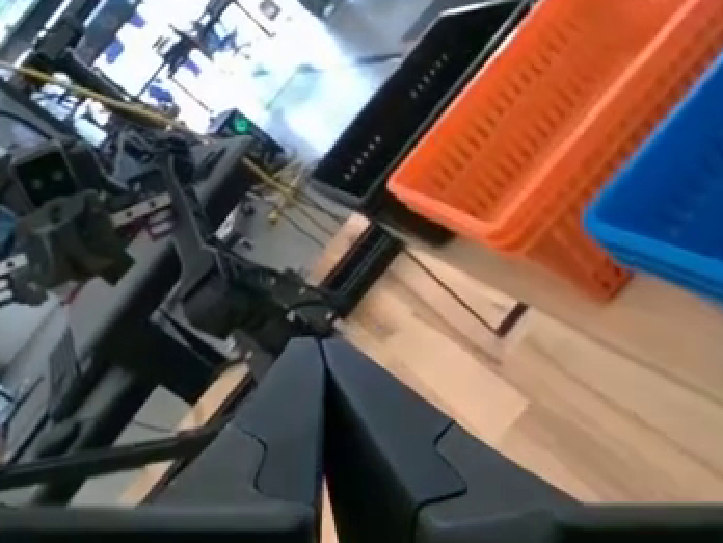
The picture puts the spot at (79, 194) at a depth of 20.3 in.
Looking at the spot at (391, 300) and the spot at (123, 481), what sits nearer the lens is the spot at (391, 300).
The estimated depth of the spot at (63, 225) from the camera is 18.9 in.
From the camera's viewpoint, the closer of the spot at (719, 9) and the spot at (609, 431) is the spot at (719, 9).
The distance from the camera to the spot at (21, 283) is 19.8 in.
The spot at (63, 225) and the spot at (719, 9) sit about 16.5 in from each other.
